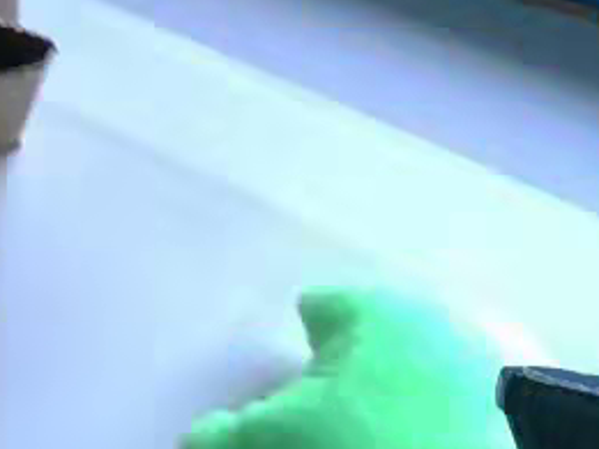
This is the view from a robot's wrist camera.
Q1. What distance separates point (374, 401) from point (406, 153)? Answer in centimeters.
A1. Best guess: 12.7 cm.

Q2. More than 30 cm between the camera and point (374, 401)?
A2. no

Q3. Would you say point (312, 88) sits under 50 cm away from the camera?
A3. yes

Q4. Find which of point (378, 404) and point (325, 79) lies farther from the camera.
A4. My answer is point (325, 79).

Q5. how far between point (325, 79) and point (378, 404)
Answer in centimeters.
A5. 15.2 cm

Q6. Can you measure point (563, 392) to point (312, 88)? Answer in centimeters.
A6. Estimated: 21.5 cm.

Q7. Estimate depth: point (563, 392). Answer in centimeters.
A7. 9.7 cm from the camera.

